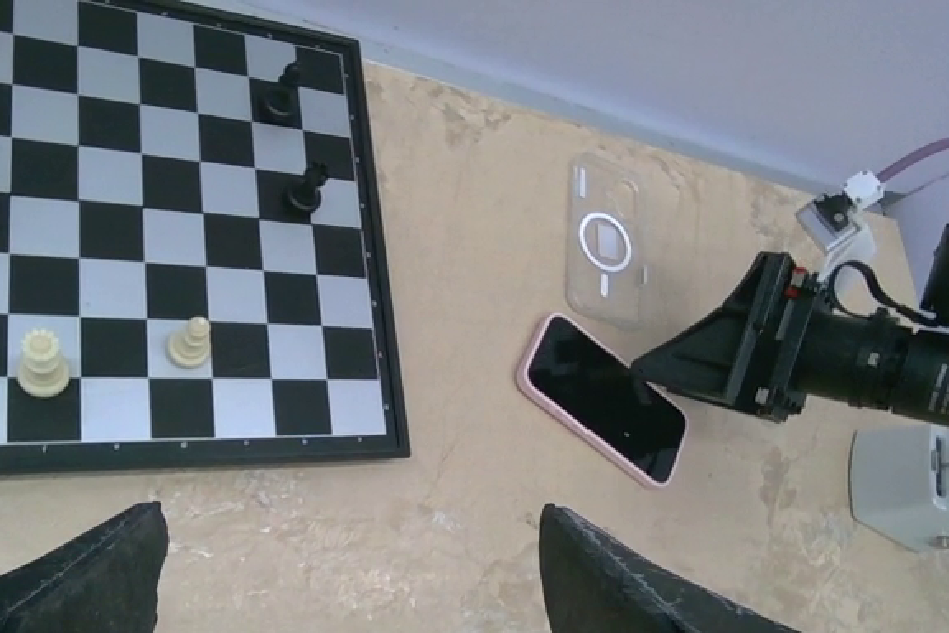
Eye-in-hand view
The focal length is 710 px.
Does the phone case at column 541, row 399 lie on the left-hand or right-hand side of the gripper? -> For the phone case at column 541, row 399, it's right.
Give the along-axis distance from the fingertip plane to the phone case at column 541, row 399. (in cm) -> Something like 26.7 centimetres.
